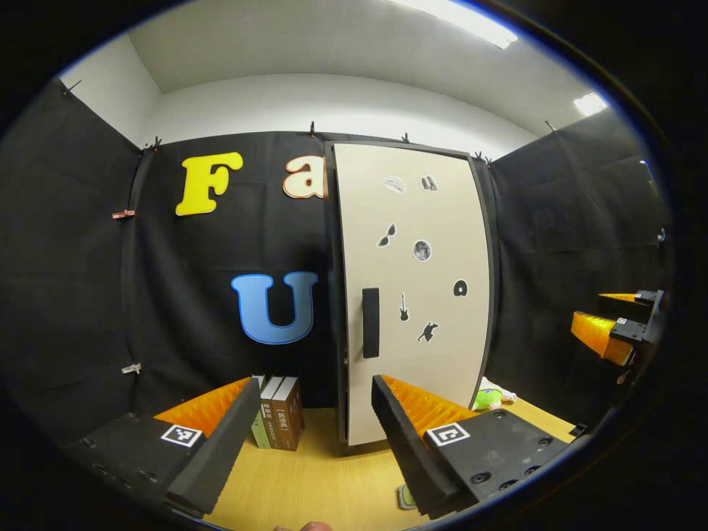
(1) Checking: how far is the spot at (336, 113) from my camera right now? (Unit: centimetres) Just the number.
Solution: 100.6
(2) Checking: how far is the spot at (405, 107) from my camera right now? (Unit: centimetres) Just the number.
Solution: 112.5
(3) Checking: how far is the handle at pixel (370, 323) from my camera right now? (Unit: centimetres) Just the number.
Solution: 42.6
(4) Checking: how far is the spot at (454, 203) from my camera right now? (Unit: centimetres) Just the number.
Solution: 50.0
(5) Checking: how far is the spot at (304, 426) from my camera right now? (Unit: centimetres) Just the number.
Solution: 65.9
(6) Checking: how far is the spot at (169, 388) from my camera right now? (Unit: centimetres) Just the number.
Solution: 63.9
